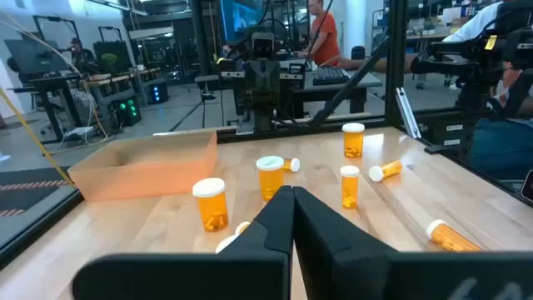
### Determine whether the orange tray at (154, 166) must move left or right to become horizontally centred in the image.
right

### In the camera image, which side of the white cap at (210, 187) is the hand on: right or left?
right

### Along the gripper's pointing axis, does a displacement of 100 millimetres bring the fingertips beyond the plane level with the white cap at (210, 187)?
No

